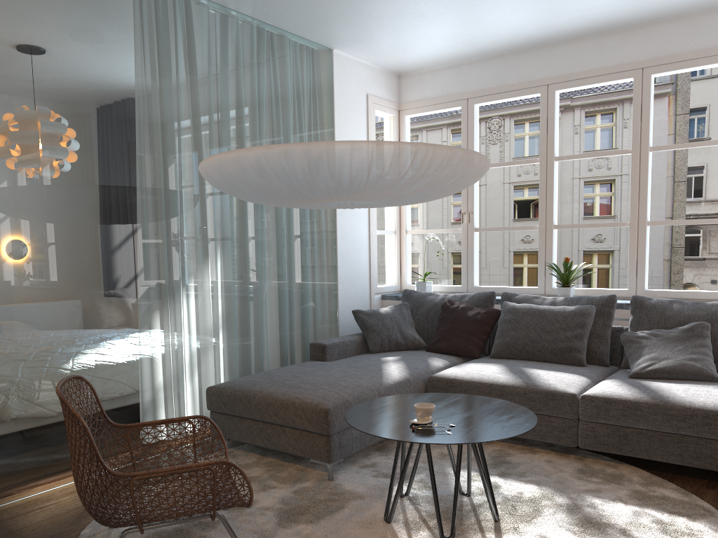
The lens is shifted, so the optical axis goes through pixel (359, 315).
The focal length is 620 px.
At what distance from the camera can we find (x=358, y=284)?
530 cm

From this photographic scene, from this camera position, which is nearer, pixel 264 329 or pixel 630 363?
pixel 630 363

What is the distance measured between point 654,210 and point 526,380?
5699 centimetres

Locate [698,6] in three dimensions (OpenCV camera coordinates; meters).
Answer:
(2.26, -2.06, 4.13)

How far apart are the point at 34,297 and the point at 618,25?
4241mm

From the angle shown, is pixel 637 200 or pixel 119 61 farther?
pixel 637 200

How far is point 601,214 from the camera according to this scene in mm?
57124

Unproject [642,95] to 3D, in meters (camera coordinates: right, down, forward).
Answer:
(2.04, -1.58, 4.45)

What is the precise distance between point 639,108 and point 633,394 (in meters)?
2.31

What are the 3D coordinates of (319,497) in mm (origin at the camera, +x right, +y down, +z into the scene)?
(-193, 889, 3024)

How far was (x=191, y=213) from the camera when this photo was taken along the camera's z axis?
3850mm

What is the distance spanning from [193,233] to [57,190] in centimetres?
88

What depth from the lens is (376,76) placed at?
211 inches

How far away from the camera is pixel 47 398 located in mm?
3179

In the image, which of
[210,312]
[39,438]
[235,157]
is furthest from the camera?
[210,312]

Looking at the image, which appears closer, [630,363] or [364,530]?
[364,530]

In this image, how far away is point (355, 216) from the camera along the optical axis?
5.21m

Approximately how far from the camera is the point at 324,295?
4.93 metres

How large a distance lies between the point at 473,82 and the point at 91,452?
434 cm

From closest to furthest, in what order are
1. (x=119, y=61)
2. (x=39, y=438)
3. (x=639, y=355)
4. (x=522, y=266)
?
(x=39, y=438) < (x=119, y=61) < (x=639, y=355) < (x=522, y=266)

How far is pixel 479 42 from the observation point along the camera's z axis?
4.77 m

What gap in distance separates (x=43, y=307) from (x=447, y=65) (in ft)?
12.6

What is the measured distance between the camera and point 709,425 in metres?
3.03
